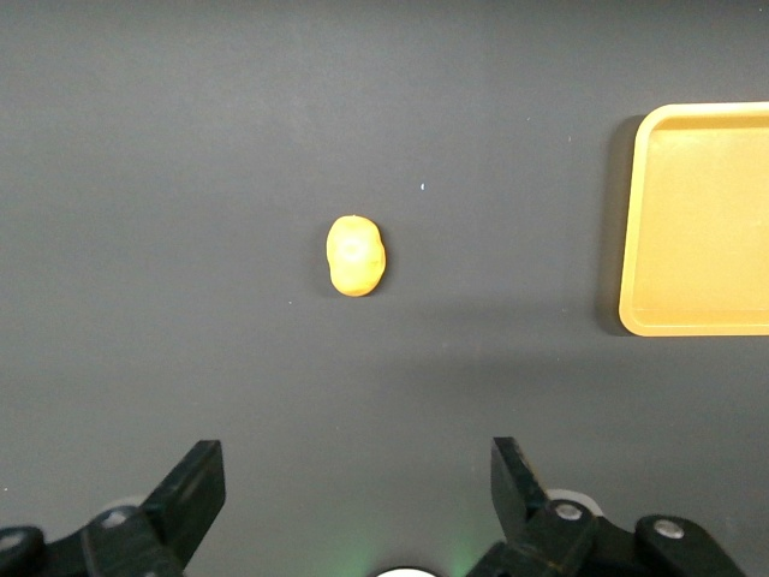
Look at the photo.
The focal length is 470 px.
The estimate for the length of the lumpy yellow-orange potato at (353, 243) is 9.4 centimeters.
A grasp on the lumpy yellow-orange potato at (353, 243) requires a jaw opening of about 6.7 centimeters.
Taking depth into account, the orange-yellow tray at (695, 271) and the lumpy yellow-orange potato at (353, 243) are 41.4 centimeters apart.
